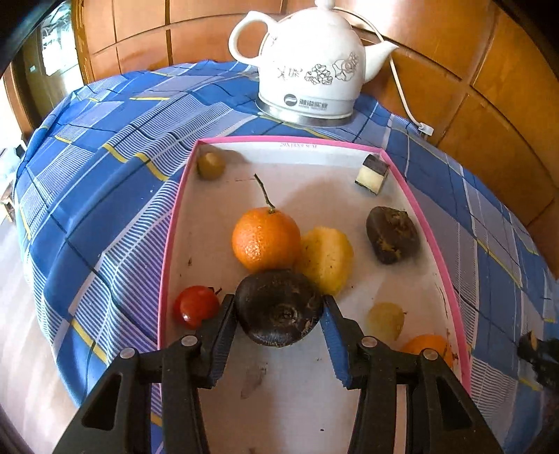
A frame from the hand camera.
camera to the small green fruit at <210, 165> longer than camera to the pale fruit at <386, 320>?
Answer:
Yes
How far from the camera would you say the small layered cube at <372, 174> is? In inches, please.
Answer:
~6.6 in
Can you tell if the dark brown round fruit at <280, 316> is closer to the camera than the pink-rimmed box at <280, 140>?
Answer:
Yes
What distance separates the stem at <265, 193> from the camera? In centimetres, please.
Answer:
~17.0 cm
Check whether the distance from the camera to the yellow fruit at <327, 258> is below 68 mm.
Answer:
No
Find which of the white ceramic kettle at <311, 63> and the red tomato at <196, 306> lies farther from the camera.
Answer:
The white ceramic kettle
